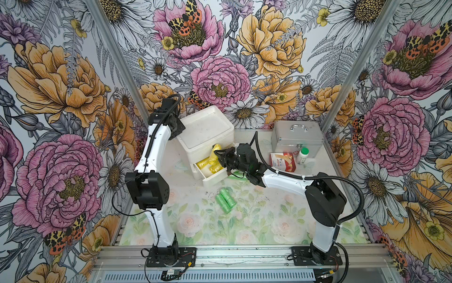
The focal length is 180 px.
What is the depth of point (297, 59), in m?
0.912
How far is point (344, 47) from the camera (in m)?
0.873
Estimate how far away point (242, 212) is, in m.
0.878
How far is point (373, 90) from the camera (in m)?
0.845
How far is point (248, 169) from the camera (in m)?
0.680
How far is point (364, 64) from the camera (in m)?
0.896
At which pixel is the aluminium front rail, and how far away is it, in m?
(268, 258), 0.767 m
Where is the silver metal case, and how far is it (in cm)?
(286, 139), 100.2 cm
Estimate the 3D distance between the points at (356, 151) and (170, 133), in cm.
94.7
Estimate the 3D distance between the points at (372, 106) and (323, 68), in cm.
30.6
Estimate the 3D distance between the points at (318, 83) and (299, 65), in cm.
17.5
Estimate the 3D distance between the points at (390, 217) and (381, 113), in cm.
44.8
